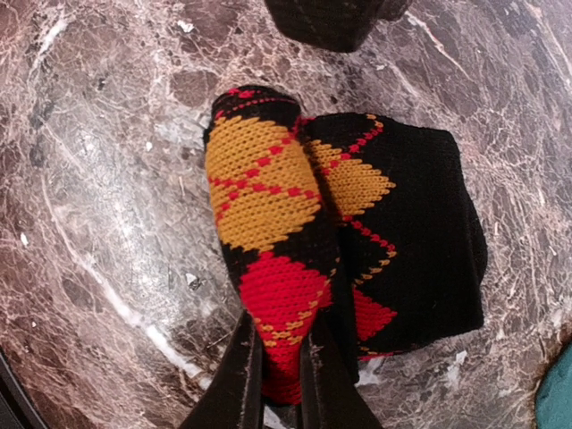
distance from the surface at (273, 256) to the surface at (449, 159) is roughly 7.0 cm
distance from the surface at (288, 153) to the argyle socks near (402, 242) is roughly 4.6 cm
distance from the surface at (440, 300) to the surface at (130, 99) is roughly 12.9 cm
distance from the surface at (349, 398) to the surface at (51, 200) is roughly 11.4 cm
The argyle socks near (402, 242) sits 8.8 cm from the camera.
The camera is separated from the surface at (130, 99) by 9.8 cm.
